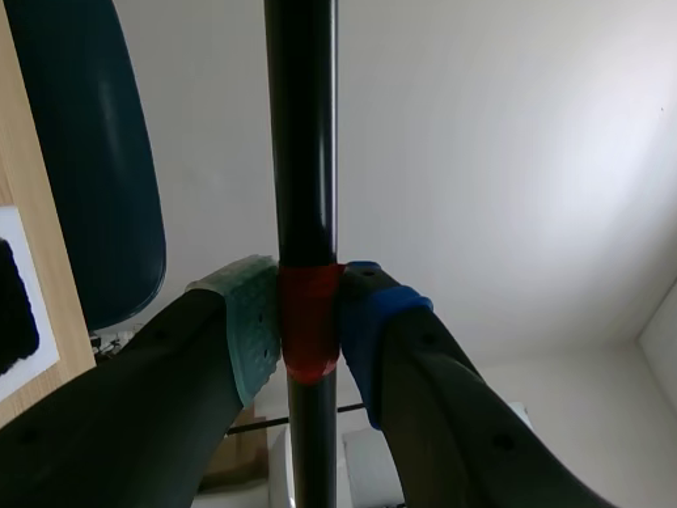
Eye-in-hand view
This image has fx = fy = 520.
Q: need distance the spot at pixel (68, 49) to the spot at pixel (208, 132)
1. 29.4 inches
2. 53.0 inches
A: 1. 29.4 inches
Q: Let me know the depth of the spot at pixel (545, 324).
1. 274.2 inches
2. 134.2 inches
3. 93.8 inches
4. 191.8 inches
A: 3. 93.8 inches
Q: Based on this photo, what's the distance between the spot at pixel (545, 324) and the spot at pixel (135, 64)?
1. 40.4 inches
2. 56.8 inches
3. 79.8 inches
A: 3. 79.8 inches
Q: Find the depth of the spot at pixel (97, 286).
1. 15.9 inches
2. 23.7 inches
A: 2. 23.7 inches
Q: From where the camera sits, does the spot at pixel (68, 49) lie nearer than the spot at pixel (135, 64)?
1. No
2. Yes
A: 2. Yes
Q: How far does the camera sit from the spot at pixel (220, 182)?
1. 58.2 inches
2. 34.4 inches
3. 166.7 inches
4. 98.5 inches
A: 1. 58.2 inches
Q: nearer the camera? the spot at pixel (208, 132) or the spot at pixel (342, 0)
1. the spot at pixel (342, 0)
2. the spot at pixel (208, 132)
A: 1. the spot at pixel (342, 0)
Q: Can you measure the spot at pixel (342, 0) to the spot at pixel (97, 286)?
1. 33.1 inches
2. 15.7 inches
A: 1. 33.1 inches
